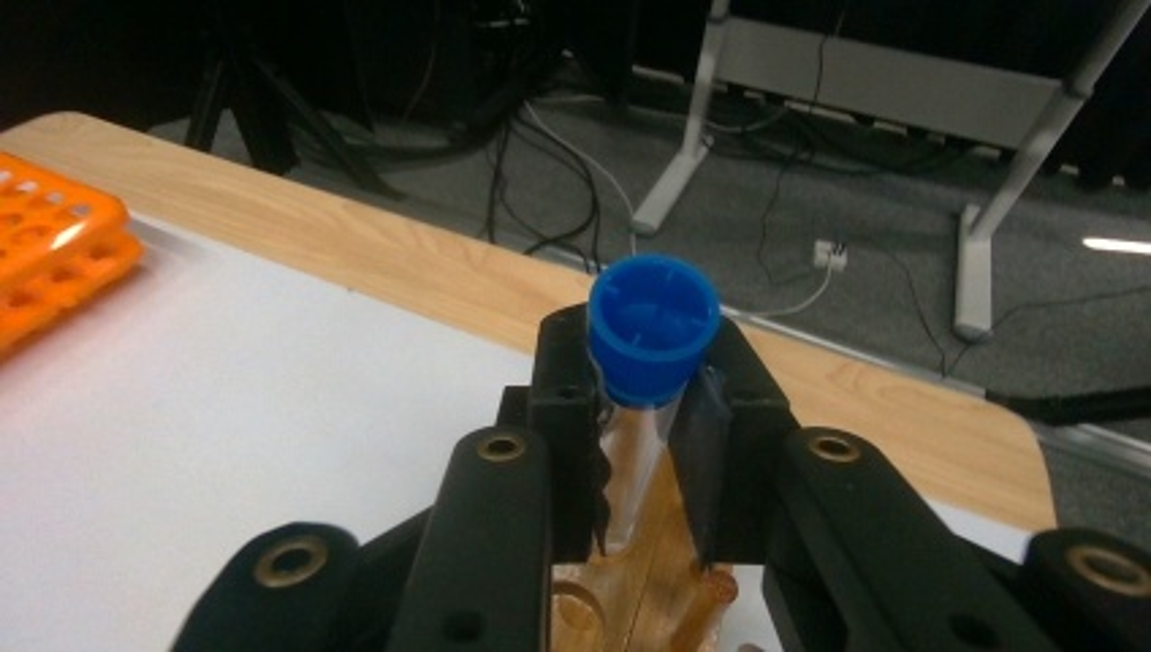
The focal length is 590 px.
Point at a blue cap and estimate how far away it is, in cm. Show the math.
Pixel: (652, 305)
Endpoints: (654, 256), (654, 403)
Size in the image = 403 - 256 = 147 px
True size ≈ 2.2 cm
Distance from the camera = focal length × true size / size in the image = 590 × 2.2 / 147 = 8.8 cm
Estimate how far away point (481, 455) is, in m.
0.069
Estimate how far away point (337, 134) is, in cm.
144.5
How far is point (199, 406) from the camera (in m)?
0.296
